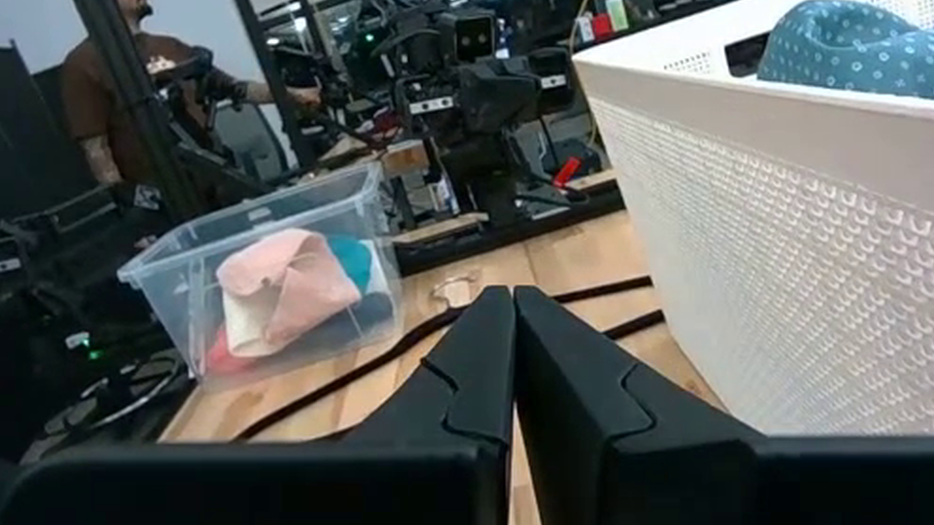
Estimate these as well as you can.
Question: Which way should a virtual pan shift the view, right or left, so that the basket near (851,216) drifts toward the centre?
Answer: right

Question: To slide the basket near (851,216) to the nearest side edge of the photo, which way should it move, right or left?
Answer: right

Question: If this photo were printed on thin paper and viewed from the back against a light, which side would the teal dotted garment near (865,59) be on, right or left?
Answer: left

